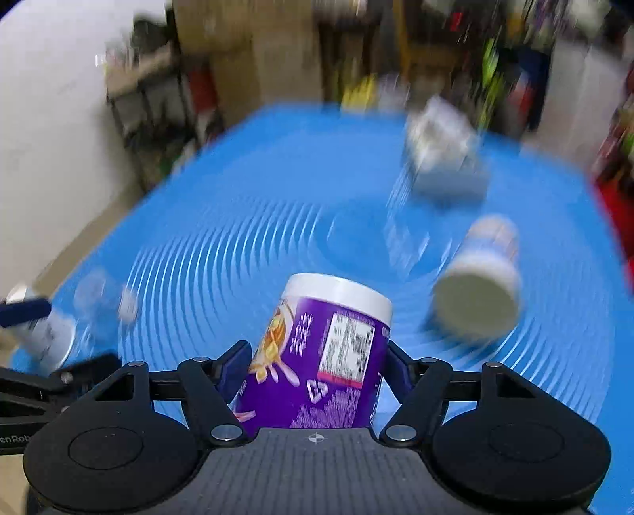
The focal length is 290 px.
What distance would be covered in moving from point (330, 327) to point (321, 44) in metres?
1.316

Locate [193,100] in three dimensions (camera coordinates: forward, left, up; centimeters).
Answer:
(91.4, 47.6, 67.9)

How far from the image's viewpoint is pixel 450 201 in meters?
0.308

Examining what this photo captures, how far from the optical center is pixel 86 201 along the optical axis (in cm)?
95.5

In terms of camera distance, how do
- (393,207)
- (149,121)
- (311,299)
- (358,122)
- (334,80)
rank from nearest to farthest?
(311,299), (393,207), (358,122), (149,121), (334,80)

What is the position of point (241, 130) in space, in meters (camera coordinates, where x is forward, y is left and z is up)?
(0.497, 0.146, 0.280)

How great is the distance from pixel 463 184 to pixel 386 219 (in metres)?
0.112

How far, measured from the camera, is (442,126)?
1.033ft

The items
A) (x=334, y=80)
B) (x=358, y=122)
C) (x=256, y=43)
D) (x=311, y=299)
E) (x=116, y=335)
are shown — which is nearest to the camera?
(x=311, y=299)

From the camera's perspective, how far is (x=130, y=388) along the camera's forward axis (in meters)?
0.074

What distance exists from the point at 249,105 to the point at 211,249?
888 mm

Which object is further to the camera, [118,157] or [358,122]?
[118,157]

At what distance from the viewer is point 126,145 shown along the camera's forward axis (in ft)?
3.144

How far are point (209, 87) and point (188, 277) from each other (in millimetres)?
1046

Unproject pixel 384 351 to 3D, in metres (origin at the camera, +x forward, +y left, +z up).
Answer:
(0.114, -0.026, -0.029)

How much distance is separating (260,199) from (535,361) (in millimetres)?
325

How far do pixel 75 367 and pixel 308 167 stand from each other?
0.351 metres

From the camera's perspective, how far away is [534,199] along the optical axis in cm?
30.9

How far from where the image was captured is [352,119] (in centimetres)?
48.4

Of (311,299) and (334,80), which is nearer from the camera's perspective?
(311,299)

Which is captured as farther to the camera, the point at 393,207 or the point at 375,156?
the point at 375,156

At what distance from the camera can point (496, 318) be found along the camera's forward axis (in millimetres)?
177

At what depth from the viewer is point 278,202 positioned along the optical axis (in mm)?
328
